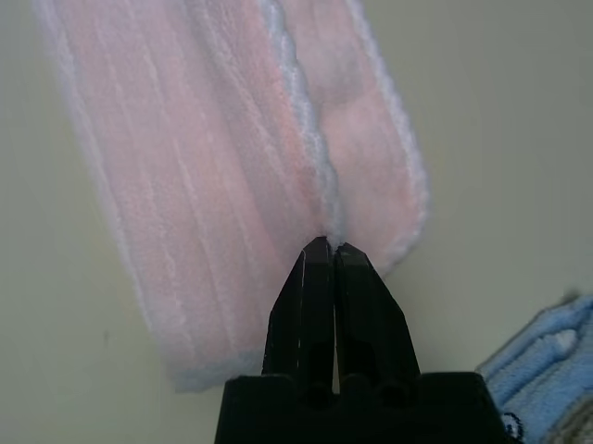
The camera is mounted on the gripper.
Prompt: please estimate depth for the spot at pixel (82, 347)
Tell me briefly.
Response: The camera sees the spot at pixel (82, 347) at a depth of 13.6 centimeters.

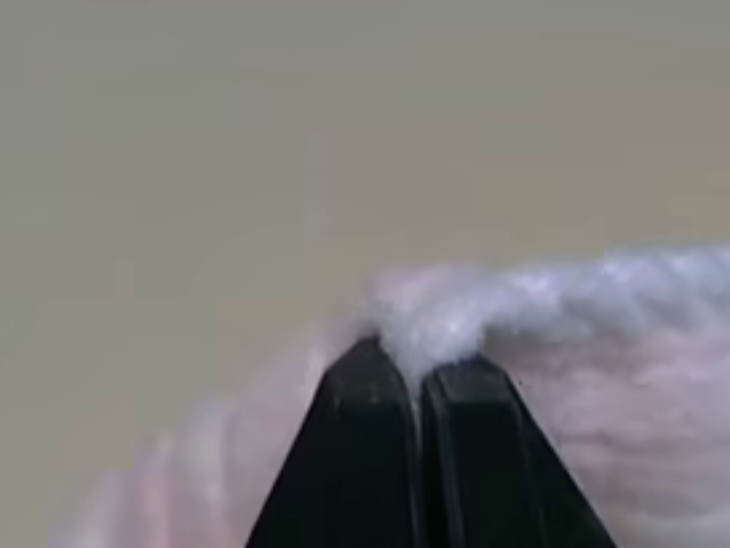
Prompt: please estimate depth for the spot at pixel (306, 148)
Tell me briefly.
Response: The camera sees the spot at pixel (306, 148) at a depth of 41.0 centimeters.

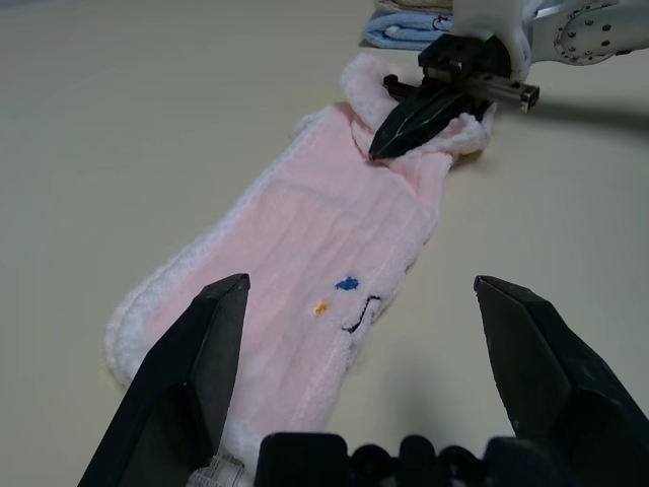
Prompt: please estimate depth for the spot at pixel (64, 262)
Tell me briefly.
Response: The camera sees the spot at pixel (64, 262) at a depth of 23.4 centimeters.

